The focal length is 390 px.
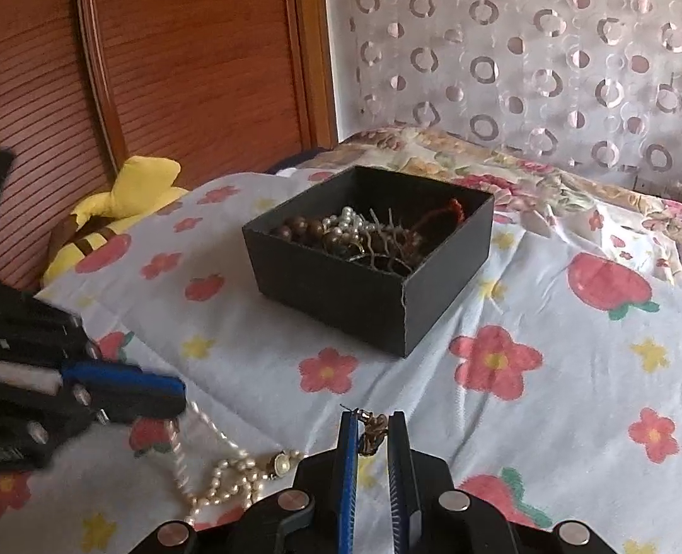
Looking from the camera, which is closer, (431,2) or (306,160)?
(306,160)

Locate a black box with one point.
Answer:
[374, 256]

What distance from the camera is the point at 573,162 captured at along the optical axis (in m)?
1.688

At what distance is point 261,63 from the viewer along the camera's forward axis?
42.95 inches

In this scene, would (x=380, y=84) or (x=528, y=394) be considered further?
(x=380, y=84)

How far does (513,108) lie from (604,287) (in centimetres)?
184.5

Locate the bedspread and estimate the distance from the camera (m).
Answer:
[563,408], 0.176 m

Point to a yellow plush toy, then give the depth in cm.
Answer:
[121, 200], 66.3 cm

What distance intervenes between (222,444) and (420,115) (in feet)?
7.150

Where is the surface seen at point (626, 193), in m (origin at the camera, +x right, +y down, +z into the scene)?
(0.886, -0.299, 0.969)

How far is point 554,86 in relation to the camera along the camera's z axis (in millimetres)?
1536

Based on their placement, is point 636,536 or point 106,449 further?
point 106,449

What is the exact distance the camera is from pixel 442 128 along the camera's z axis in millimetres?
2017

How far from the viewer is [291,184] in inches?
18.26

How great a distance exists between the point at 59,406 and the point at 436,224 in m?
0.270

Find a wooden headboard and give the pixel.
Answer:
(121, 31)

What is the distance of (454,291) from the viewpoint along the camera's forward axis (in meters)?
0.247

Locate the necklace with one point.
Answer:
(224, 471)

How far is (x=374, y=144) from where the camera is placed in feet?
4.256

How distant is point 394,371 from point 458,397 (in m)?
0.040

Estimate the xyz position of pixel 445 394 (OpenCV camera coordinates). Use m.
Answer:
(0.056, 0.063, 0.196)

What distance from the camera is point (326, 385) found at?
0.693 ft
